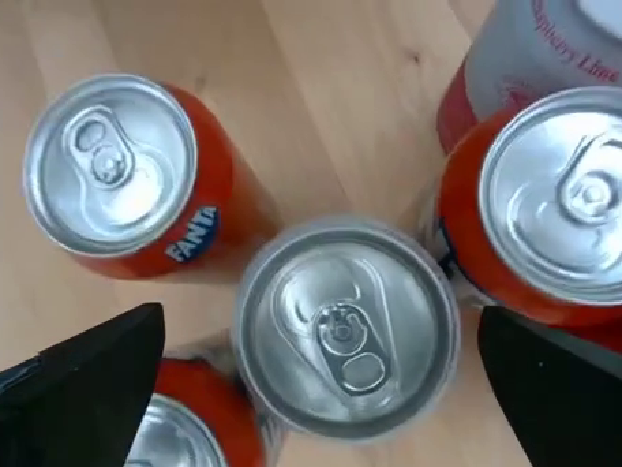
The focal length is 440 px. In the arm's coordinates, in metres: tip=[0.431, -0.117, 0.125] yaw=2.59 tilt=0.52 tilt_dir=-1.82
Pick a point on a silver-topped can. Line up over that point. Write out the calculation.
Silver-topped can: pixel (348, 328)
Going straight down, the gripper lands at: (309, 327)
Offset right in the image ≈ 0.009 m
Offset up in the image ≈ 0.000 m
Image right, in the arm's axes = (cos(yaw), sin(yaw)) = (cos(2.59), sin(2.59)) = (-0.852, 0.524)
Image up, in the arm's axes = (-sin(yaw), cos(yaw)) = (-0.524, -0.852)
Move = offset right * image right + offset up * image up = 0.009 * (-0.852, 0.524) + 0.000 * (-0.524, -0.852) = (-0.008, 0.005) m
New position = tip + move = (0.431, -0.117) + (-0.008, 0.005) = (0.423, -0.112) m
Distance to move = sqrt((-0.008)^2 + 0.005^2) = 0.009 m
Lined up to begin with (within 0.02 m)? 0.009 < 0.02, so yes
